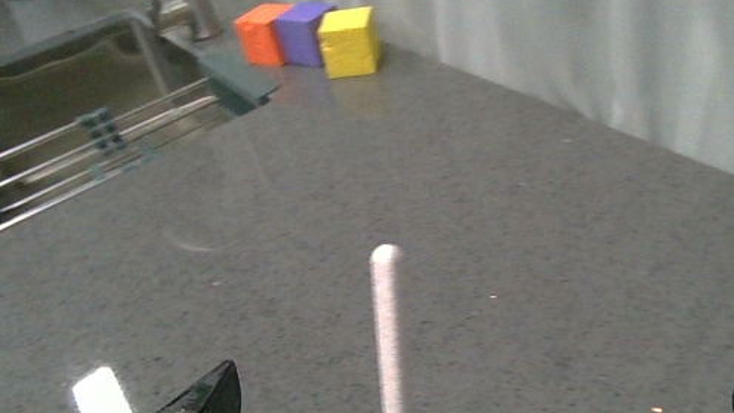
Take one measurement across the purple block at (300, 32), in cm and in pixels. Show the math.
Real size ≈ 8.1 cm
Edge pixels: (294, 62), (308, 1)
Apparent size = √((308 - 294)² + (62 - 1)²) = 63 px
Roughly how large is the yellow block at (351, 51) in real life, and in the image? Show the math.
Real size ≈ 8.0 cm
Edge pixels: (344, 10), (355, 74)
Apparent size = √((355 - 344)² + (74 - 10)²) = 65 px
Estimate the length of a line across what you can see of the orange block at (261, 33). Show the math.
Real size ≈ 7.9 cm
Edge pixels: (259, 64), (264, 5)
Apparent size = √((264 - 259)² + (64 - 5)²) = 59 px
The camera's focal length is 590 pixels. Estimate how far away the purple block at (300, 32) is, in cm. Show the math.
Distance = focal length · real size / apparent size = 590 · 8.1 / 63 = 75.9 cm
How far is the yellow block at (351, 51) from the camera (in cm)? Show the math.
Distance = focal length · real size / apparent size = 590 · 8.0 / 65 = 72.6 cm
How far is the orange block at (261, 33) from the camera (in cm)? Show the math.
Distance = focal length · real size / apparent size = 590 · 7.9 / 59 = 79.0 cm
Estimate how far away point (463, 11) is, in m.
0.658
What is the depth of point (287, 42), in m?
0.780
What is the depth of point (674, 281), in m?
0.411
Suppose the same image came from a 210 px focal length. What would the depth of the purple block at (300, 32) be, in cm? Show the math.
Distance = focal length · real size / apparent size = 210 · 8.1 / 63 = 27.0 cm
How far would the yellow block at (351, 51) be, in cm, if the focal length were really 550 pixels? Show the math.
Distance = focal length · real size / apparent size = 550 · 8.0 / 65 = 67.7 cm
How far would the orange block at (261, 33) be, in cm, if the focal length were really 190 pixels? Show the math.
Distance = focal length · real size / apparent size = 190 · 7.9 / 59 = 25.4 cm
